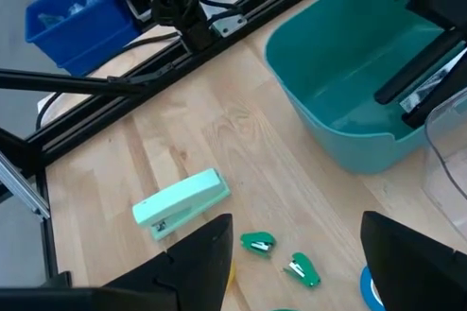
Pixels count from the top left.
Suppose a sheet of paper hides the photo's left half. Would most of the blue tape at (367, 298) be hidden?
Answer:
no
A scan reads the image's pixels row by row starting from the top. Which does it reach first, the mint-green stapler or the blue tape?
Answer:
the mint-green stapler
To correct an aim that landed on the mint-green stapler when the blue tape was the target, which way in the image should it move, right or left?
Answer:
right
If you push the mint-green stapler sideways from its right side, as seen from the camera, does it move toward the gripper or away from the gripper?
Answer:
away from the gripper
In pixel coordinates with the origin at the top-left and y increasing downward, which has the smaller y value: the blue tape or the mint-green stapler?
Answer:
the mint-green stapler
